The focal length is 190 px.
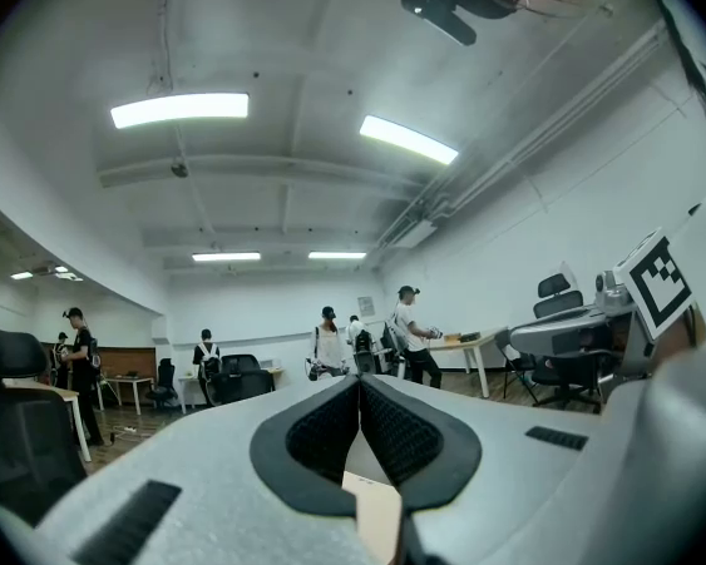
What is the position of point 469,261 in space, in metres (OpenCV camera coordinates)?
(2.139, -0.389, 3.160)

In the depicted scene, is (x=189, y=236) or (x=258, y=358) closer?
(x=189, y=236)

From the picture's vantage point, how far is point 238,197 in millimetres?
2621

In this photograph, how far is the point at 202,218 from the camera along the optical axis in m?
2.794

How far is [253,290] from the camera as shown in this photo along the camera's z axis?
432.1 centimetres

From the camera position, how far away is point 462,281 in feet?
10.918

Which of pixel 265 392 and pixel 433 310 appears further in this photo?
pixel 433 310

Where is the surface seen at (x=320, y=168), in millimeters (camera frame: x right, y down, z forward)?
(-471, -1650, 2478)

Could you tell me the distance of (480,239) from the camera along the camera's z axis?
9.567ft

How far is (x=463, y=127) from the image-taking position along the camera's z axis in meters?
2.136

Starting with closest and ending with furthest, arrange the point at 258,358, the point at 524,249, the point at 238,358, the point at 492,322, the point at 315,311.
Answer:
the point at 238,358, the point at 524,249, the point at 492,322, the point at 258,358, the point at 315,311

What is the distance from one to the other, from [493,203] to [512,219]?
0.441 metres

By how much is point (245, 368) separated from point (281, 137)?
2.647 meters

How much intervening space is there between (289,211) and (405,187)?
2.094 meters

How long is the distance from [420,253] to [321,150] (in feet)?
9.890

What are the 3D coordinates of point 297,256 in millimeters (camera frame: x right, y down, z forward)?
(-1365, -652, 4576)

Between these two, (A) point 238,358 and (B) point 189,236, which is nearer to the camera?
(A) point 238,358

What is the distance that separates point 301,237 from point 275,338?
244.0 centimetres

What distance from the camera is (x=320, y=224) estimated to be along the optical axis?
12.278 feet

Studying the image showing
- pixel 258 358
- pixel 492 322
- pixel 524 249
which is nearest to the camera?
pixel 524 249

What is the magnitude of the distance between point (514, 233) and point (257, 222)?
4.414 m

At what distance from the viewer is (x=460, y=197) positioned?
2.557 m

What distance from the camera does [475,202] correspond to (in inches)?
114.53
